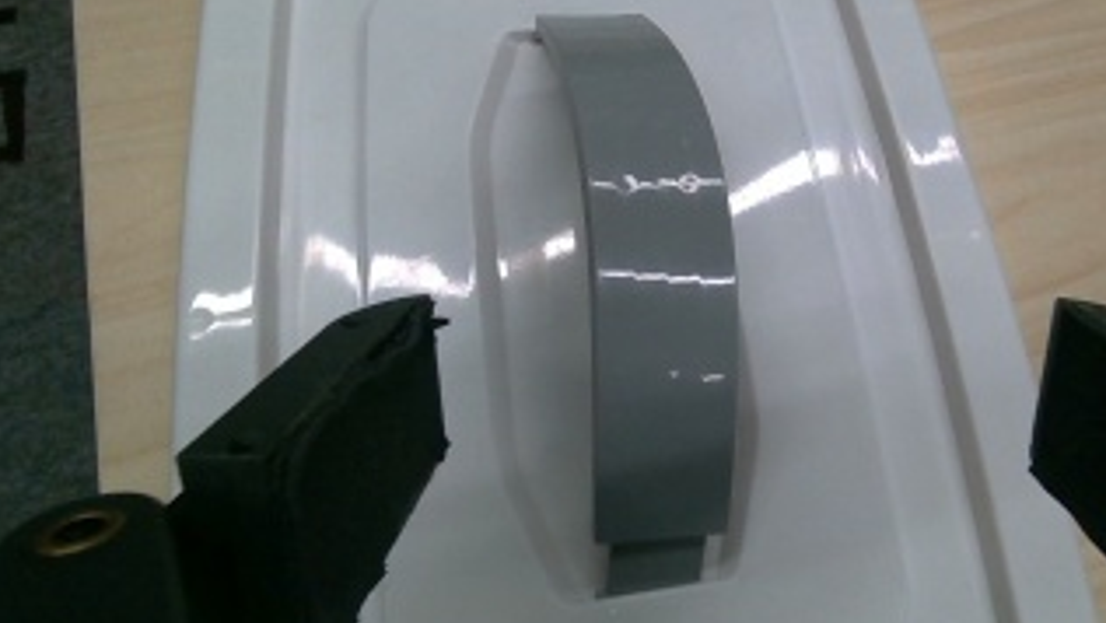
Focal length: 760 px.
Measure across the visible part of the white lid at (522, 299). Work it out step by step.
True size ≈ 17.3 cm
Edge pixels: (186, 301), (1009, 297)
Size in the image = √((1009 − 186)² + (301 − 297)²) = 823 px
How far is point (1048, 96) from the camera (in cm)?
19.5
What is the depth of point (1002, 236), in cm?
18.1
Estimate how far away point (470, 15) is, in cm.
18.6
